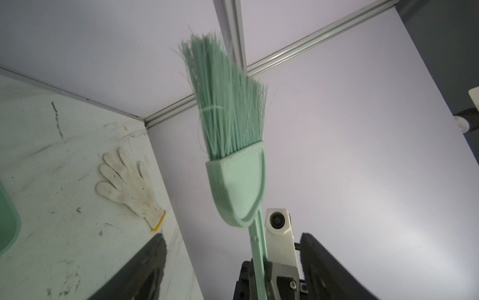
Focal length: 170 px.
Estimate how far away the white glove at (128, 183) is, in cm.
43.0
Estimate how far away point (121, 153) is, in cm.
42.8
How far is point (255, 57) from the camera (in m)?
0.566
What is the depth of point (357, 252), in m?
0.564
